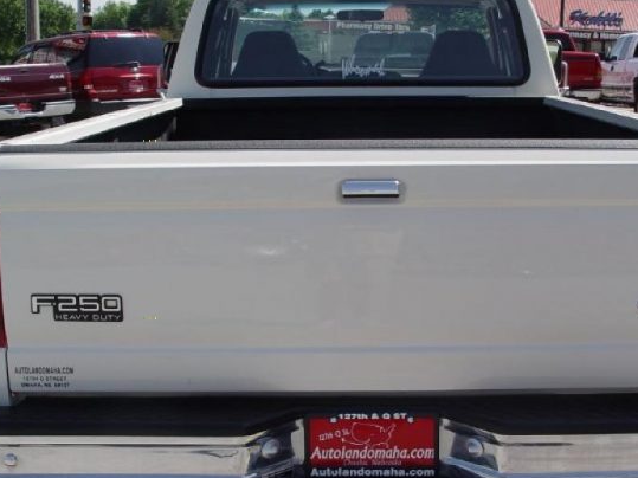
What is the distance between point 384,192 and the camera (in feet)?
9.01

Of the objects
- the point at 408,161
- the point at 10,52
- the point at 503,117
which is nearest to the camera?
the point at 408,161

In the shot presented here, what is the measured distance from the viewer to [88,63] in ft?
62.7

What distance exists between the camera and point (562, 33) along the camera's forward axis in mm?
23853

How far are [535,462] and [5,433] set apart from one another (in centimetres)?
147

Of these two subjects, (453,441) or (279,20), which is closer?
(453,441)

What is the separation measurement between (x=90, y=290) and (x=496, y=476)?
49.0 inches

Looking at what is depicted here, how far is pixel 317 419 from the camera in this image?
290 centimetres

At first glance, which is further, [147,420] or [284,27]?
[284,27]

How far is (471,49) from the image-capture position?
210 inches

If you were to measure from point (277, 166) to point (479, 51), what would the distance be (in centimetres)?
285

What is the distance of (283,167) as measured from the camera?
2771mm

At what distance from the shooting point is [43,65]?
17.0m

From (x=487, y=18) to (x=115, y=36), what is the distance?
49.8 ft

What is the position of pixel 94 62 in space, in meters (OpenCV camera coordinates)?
(-4.16, -3.28, 19.18)

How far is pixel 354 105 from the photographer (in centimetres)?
522

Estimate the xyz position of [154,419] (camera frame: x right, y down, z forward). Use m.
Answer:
(-0.46, 0.50, 2.85)

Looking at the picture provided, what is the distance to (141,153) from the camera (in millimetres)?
2860

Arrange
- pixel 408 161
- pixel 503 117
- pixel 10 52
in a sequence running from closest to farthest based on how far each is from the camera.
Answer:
pixel 408 161, pixel 503 117, pixel 10 52

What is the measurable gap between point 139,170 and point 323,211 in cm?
51

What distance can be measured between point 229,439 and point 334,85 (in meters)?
2.86

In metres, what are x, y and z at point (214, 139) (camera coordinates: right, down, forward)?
(-0.53, -0.51, 5.25)

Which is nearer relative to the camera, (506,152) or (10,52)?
(506,152)
